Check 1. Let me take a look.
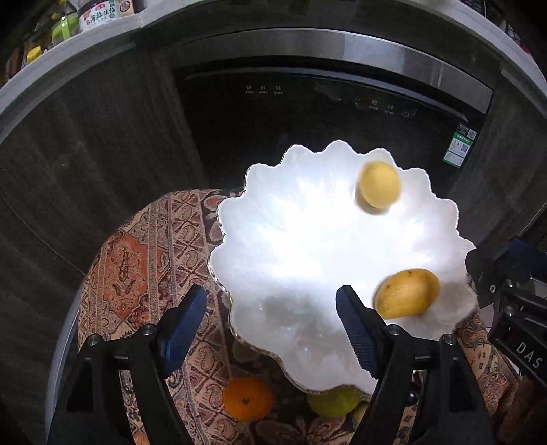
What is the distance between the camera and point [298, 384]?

113 mm

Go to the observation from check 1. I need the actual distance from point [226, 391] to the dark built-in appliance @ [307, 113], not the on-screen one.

407 mm

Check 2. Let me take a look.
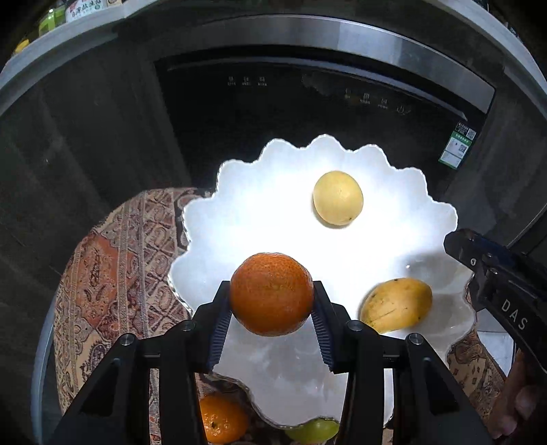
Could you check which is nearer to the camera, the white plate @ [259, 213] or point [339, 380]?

point [339, 380]

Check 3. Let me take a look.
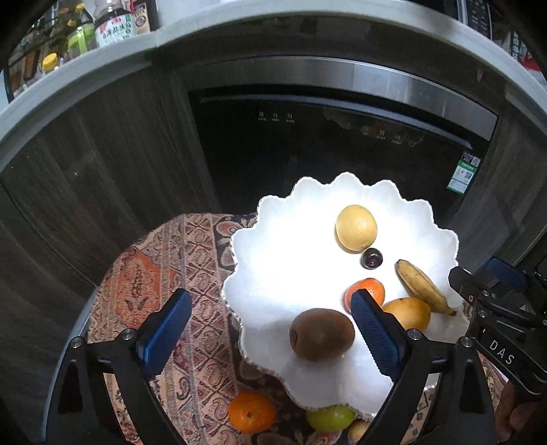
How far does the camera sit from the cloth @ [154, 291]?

262 mm

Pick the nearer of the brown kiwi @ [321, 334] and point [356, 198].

the brown kiwi @ [321, 334]

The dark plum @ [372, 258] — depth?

239 mm

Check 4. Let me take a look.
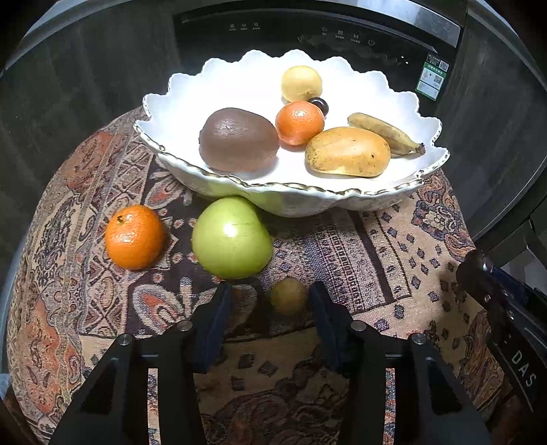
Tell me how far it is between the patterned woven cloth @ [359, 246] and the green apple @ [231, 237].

94 mm

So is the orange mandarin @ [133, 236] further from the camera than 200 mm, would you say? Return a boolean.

false

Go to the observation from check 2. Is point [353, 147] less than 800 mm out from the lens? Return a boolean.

true

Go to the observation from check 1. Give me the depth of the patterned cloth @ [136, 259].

258 mm

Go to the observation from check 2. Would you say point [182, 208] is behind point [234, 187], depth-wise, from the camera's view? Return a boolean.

true

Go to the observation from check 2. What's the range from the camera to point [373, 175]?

227 mm

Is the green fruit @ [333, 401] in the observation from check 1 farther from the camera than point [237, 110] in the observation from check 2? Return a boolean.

false

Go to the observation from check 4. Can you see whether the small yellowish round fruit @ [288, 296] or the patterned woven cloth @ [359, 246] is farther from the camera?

the patterned woven cloth

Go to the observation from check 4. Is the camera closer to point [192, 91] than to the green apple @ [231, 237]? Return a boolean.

false

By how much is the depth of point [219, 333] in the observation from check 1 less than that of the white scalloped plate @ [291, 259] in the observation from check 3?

57 mm

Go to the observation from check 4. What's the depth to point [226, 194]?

114 mm

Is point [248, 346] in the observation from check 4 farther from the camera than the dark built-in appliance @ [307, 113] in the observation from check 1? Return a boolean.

false

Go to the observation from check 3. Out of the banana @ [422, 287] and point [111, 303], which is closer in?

the banana @ [422, 287]

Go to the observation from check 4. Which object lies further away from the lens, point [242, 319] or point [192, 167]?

point [242, 319]

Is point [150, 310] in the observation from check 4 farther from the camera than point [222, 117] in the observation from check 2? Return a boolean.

false

